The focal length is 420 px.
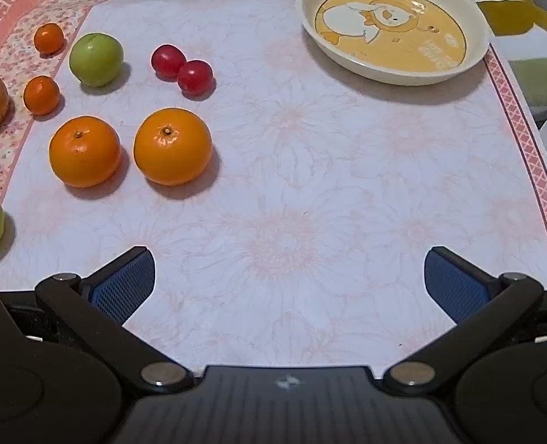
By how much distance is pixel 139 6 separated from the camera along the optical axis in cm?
43.2

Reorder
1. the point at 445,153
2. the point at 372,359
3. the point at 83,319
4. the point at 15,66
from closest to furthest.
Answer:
the point at 83,319 < the point at 372,359 < the point at 445,153 < the point at 15,66

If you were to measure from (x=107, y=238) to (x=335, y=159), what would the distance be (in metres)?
0.185

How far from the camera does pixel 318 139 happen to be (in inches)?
13.33

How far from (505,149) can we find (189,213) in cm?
27.0

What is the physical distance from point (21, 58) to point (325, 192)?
1.233 feet

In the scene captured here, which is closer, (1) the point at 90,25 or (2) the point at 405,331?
(2) the point at 405,331

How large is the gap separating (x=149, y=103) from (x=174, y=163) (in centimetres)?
10.2

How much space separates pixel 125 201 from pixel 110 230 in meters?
0.027

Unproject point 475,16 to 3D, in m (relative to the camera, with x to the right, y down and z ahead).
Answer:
(0.216, -0.212, 0.376)

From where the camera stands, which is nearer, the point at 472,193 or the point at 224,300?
the point at 224,300

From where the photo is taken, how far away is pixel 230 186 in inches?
12.58

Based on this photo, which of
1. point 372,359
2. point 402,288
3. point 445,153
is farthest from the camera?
point 445,153

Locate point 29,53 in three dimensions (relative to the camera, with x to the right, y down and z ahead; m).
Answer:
(-0.285, -0.183, 0.403)

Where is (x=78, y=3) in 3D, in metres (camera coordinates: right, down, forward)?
(-0.264, -0.277, 0.464)

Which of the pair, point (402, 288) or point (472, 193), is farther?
point (472, 193)

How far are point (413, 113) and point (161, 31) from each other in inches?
10.71

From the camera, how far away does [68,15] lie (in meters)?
0.431

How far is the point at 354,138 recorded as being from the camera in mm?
338

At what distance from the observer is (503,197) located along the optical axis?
1.010 feet

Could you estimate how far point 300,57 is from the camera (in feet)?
1.259

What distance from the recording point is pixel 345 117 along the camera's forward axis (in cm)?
34.9

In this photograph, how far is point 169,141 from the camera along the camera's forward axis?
28.8 cm
